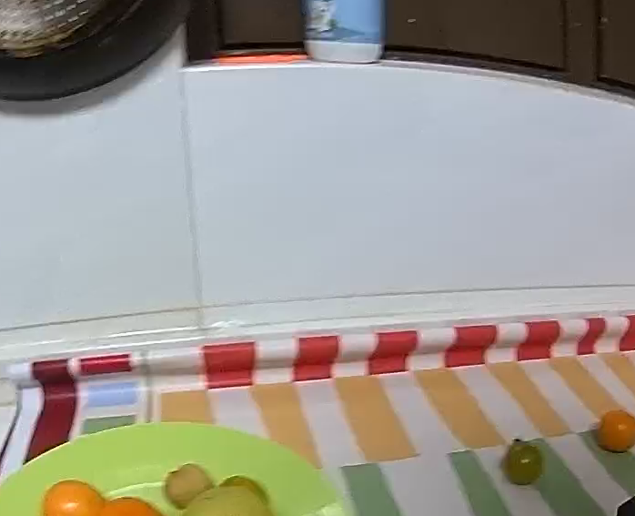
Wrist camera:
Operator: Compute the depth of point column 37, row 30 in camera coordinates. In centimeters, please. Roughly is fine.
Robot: 30 cm.
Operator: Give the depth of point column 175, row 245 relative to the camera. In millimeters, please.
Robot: 413 mm.
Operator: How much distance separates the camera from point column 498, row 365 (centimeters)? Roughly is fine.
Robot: 48 cm.
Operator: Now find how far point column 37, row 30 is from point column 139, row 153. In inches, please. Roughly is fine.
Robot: 5 in.
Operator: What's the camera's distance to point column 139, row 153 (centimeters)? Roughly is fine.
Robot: 38 cm.
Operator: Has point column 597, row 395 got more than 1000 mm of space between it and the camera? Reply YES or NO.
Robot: NO.
